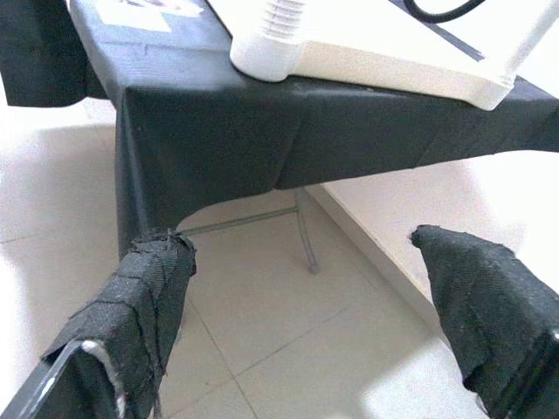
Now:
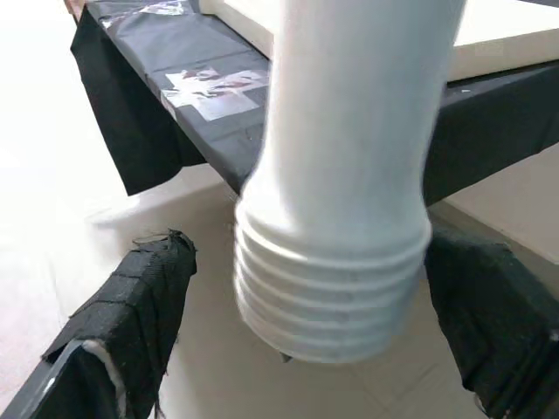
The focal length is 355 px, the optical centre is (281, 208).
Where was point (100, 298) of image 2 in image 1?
on the gripper
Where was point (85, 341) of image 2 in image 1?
on the gripper
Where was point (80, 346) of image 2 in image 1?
on the gripper
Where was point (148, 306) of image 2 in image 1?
on the gripper
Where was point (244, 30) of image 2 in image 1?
out of view
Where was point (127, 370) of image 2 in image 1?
on the gripper
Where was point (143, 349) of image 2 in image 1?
on the gripper
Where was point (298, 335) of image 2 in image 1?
moved
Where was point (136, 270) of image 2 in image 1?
on the gripper
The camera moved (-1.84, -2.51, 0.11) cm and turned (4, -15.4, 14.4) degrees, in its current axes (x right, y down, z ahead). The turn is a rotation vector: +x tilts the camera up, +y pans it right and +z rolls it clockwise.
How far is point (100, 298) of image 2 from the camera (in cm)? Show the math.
Same point in image 1: it moves with the camera, so can't triangulate
Estimated depth ≈ 6.8 cm
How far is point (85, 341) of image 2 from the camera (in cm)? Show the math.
Same point in image 1: it moves with the camera, so can't triangulate
Estimated depth ≈ 5.7 cm
